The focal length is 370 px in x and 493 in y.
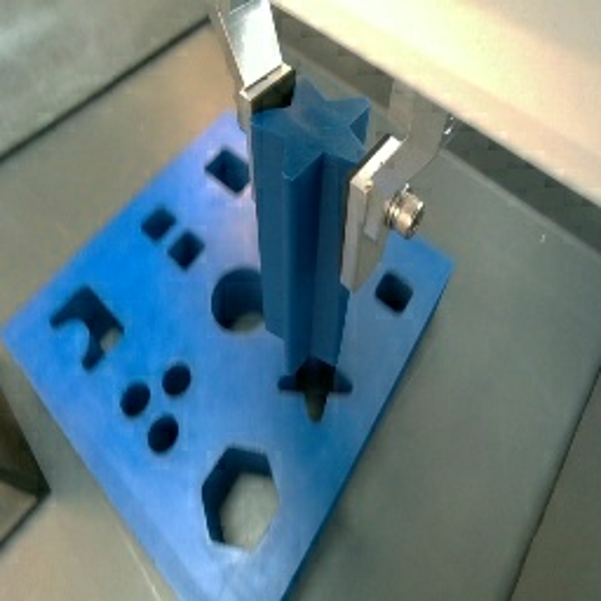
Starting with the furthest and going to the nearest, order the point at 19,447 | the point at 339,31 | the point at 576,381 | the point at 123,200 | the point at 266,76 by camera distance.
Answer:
the point at 123,200, the point at 576,381, the point at 19,447, the point at 266,76, the point at 339,31

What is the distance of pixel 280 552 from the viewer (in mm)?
190

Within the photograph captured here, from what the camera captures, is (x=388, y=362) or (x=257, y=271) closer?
(x=388, y=362)

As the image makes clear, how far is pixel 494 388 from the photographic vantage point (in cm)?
27.5

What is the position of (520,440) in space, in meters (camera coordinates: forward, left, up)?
(0.259, -0.161, -0.075)

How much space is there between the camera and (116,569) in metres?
0.232

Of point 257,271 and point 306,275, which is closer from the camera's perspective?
point 306,275

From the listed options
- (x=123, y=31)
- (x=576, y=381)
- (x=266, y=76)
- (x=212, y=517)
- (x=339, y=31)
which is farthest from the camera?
(x=123, y=31)

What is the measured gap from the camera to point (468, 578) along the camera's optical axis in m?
0.225

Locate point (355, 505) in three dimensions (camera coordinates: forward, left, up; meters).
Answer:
(0.244, -0.041, -0.103)

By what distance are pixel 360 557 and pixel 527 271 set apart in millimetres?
233

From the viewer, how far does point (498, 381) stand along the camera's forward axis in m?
0.278

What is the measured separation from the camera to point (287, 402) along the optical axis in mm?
224

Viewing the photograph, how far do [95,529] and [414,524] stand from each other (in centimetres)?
21.2

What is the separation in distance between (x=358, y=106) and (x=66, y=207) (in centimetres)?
34.5

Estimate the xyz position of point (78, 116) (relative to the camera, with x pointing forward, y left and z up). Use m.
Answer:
(0.430, 0.255, 0.164)

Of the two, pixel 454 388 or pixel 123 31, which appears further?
pixel 123 31

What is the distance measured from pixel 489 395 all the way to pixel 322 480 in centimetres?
14.9

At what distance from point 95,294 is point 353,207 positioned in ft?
0.743

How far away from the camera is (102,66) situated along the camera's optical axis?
44.2 centimetres

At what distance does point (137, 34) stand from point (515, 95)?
1.670 ft

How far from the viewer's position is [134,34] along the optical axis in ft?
1.501

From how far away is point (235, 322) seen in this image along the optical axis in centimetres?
30.2
